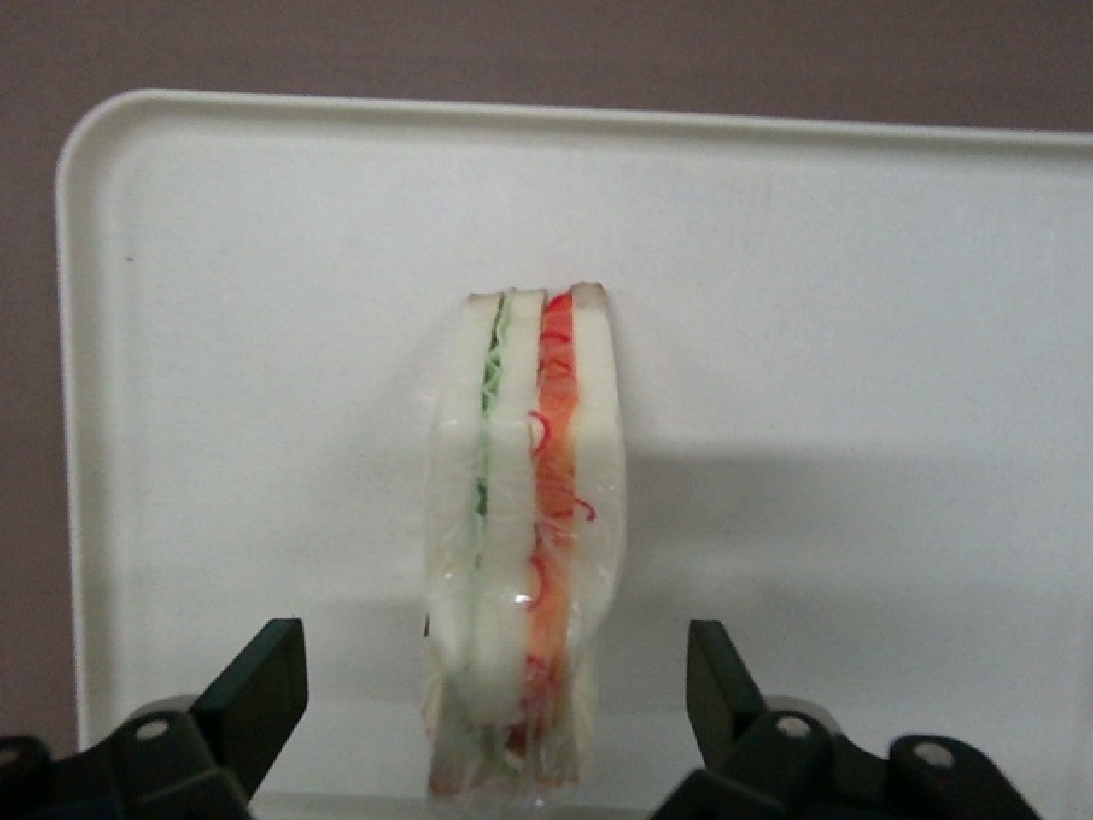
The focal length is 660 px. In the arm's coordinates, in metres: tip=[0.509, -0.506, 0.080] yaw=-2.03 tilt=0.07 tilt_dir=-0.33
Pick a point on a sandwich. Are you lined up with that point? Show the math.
Sandwich: at (521, 547)
Spot straight below the gripper: (502, 631)
Offset right in the image: about 0.006 m
Offset up in the image: about 0.022 m
Image right, in the arm's axes = (cos(yaw), sin(yaw)) = (cos(-2.03), sin(-2.03)) = (-0.443, -0.896)
Image up, in the arm's axes = (-sin(yaw), cos(yaw)) = (0.896, -0.443)
Move = offset right * image right + offset up * image up = 0.006 * (-0.443, -0.896) + 0.022 * (0.896, -0.443) = (0.017, -0.015) m
Goal = tip + move = (0.509, -0.506) + (0.017, -0.015) = (0.526, -0.521) m
Distance to move = sqrt(0.017^2 + (-0.015)^2) = 0.023 m
Lined up (within 0.02 m)? 0.023 >= 0.02, so no
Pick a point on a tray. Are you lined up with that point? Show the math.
Tray: at (854, 342)
Spot straight below the gripper: (502, 631)
Offset right in the image: about 0.117 m
Offset up in the image: about 0.071 m
Image right, in the arm's axes = (cos(yaw), sin(yaw)) = (cos(-2.03), sin(-2.03)) = (-0.443, -0.896)
Image up, in the arm's axes = (-sin(yaw), cos(yaw)) = (0.896, -0.443)
Move = offset right * image right + offset up * image up = 0.117 * (-0.443, -0.896) + 0.071 * (0.896, -0.443) = (0.012, -0.136) m
Goal = tip + move = (0.509, -0.506) + (0.012, -0.136) = (0.521, -0.642) m
Distance to move = sqrt(0.012^2 + (-0.136)^2) = 0.137 m
Lined up (within 0.02 m)? 0.137 >= 0.02, so no
